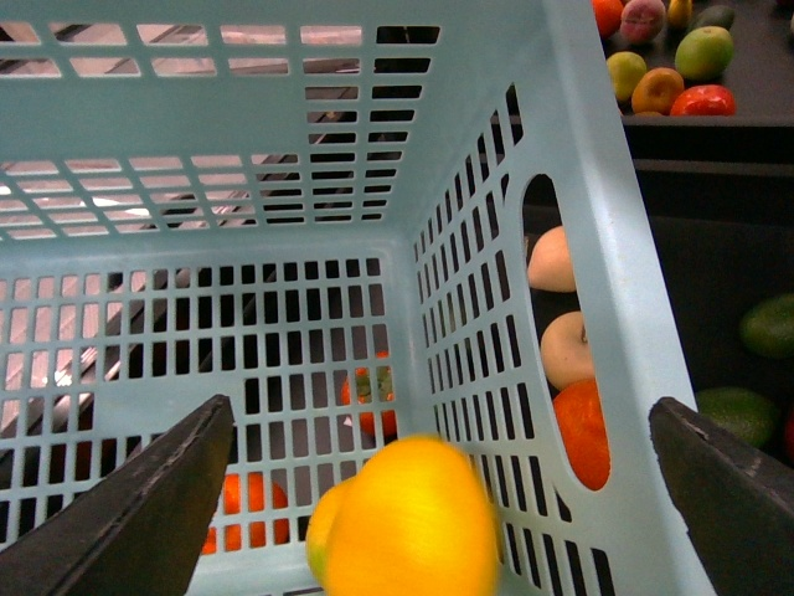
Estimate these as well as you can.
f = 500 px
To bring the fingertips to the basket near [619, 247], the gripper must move 2 in to the right, 1 in up and 2 in forward.
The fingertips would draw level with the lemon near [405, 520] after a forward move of 2 in.
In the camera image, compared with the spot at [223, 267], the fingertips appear lower.
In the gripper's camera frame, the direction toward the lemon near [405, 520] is down.
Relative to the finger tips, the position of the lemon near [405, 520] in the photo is lower.
